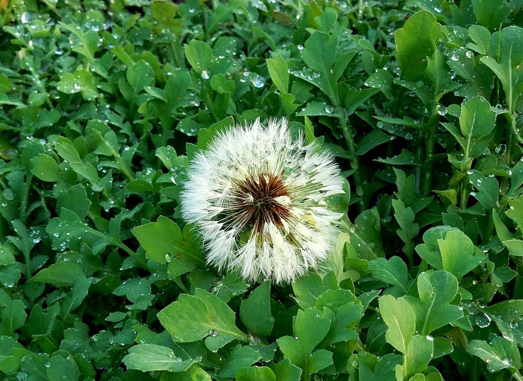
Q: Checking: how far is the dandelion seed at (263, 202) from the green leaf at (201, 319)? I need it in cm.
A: 3.6
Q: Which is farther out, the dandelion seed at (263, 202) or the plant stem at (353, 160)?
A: plant stem
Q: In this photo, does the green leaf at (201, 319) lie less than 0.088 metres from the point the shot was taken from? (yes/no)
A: No
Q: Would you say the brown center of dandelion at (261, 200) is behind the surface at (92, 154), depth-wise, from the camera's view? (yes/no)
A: No
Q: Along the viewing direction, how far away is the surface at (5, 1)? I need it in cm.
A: 32.3
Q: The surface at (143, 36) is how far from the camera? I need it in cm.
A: 32.2
